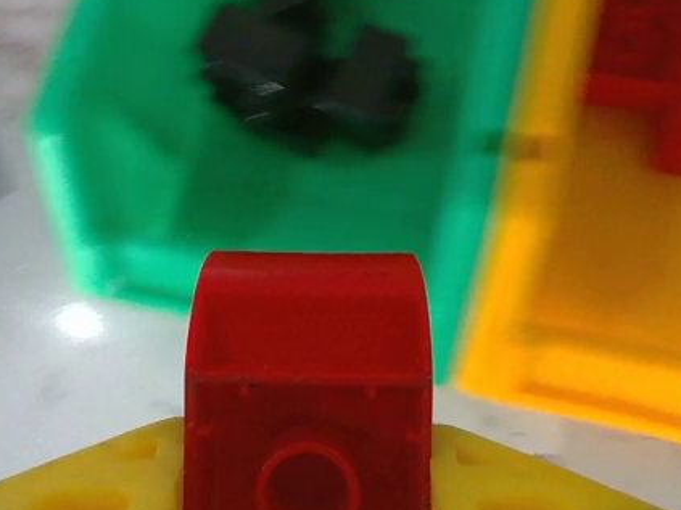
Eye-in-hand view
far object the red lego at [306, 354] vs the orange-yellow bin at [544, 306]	orange-yellow bin
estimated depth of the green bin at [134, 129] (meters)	0.192
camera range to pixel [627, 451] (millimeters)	203
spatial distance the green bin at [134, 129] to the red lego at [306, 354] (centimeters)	13.6
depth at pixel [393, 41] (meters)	0.197
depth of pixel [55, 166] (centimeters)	16.5
